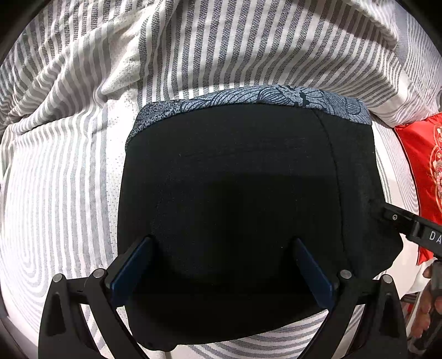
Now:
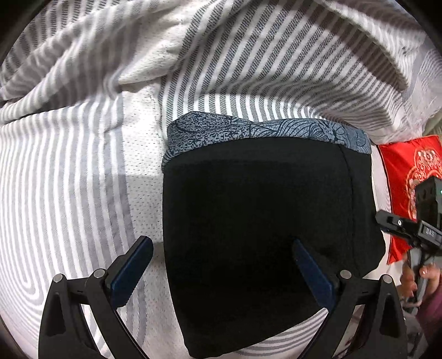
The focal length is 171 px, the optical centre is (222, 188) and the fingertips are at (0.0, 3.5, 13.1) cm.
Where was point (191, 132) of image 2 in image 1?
[141, 120]
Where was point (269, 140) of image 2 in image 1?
[203, 111]
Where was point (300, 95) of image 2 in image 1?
[278, 75]
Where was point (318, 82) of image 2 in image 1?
[286, 53]
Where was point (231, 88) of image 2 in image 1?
[202, 81]
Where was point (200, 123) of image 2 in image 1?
[149, 111]
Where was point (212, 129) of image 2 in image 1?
[154, 113]
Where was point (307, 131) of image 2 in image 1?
[254, 95]
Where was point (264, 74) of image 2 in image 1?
[223, 58]
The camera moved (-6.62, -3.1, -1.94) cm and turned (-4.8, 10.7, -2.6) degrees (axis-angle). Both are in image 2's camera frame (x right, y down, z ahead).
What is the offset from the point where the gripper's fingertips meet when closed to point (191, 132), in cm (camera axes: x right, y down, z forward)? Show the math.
Match in image 1: (141, 120)
Lens distortion: too large to triangulate
Estimated depth ≈ 13.9 cm
Right of the camera ≈ -2.6 cm
Down from the camera ≈ -4.7 cm
From the fingertips = (right, down, depth) - fingertips = (-2.6, -4.7, 13.9) - (0.0, 3.5, 13.1) = (-2.6, -8.2, 0.8) cm
Between the fingers? no
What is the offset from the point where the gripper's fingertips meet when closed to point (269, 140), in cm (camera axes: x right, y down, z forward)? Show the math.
Match in image 1: (203, 111)
Lens distortion: small
Corrected for the turn = (203, 111) rotated by (4.8, -10.7, 2.6) degrees = (172, 88)
Disparity in x = 172 - 269 = -97 px
Pixels from centre = 172 - 222 = -50 px
Depth = (focal length * move right - pixels from centre * move ahead) / disparity = (171 * (-6.62) - (-50) * (-1.94)) / (-97) = (-1132.02 - 97) / (-97) = -1229.02 / (-97) = 12.7 cm
Right of the camera ≈ 3.7 cm
Down from the camera ≈ -3.7 cm
From the fingertips = (right, down, depth) - fingertips = (3.7, -3.7, 12.7) - (0.0, 3.5, 13.1) = (3.7, -7.2, -0.4) cm
Between the fingers? no
